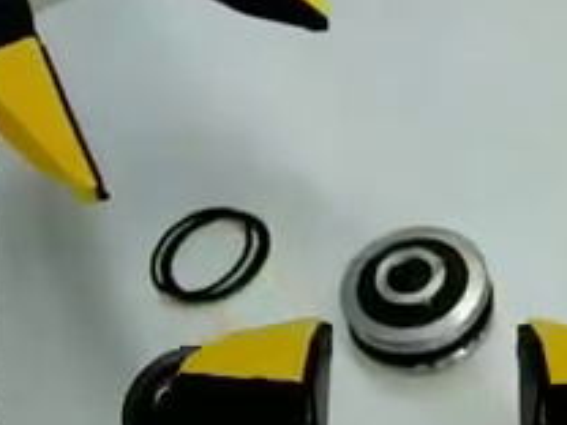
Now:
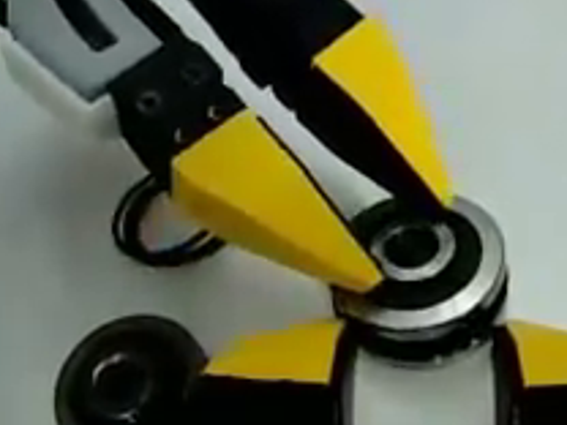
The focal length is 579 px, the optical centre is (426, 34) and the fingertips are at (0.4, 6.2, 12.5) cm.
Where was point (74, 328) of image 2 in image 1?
[131, 366]
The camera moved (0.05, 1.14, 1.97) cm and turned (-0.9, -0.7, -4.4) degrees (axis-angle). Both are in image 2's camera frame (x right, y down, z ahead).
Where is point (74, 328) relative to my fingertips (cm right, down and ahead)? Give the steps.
In image 1: (131, 366)
Lens distortion: too large to triangulate
Estimated depth: about 13.1 cm
Right of the camera: about -10.3 cm
Down from the camera: about 8.6 cm
Offset = (right, down, depth) - fingertips = (-10.3, 8.6, 13.1) - (0.4, 6.2, 12.5) = (-10.7, 2.4, 0.6) cm
Between the fingers? no
